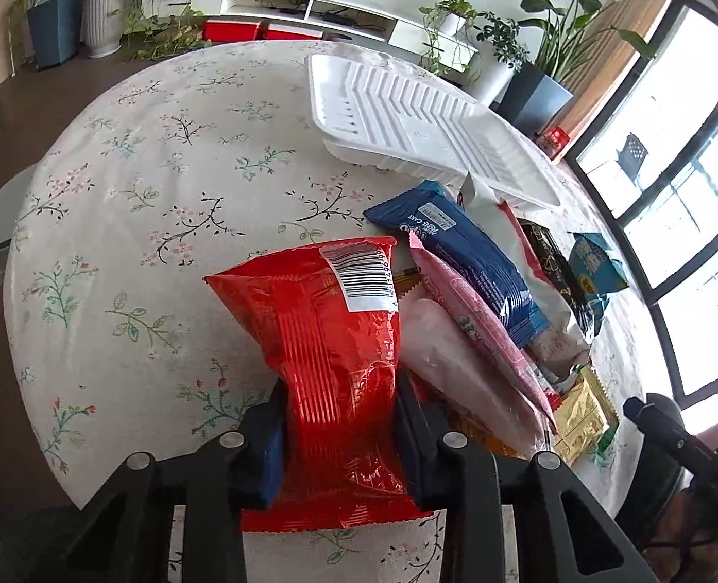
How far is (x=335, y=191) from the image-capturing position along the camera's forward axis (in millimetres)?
215

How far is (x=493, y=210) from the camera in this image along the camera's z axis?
0.725 feet

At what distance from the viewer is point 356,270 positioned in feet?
0.389

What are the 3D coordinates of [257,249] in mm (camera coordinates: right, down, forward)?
(-56, -24, 170)

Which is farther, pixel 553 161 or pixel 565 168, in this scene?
pixel 565 168

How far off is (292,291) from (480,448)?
7.7 cm

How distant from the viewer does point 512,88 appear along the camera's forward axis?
1724 millimetres

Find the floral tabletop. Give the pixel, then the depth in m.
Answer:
(146, 186), 0.165 m

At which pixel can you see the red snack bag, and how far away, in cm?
(331, 350), 9.7 cm

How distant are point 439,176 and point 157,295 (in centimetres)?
22.0

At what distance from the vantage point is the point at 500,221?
0.712 ft

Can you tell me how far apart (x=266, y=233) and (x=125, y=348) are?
3.97 inches

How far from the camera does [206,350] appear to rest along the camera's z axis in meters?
0.132

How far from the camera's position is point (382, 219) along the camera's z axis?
0.665ft

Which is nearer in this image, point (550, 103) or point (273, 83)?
point (273, 83)

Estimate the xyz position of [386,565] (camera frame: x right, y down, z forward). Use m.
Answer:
(0.015, 0.123, 0.103)

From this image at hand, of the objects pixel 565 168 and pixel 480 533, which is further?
pixel 565 168

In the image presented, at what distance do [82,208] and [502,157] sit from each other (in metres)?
0.443

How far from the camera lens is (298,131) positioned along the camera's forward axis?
0.241 m
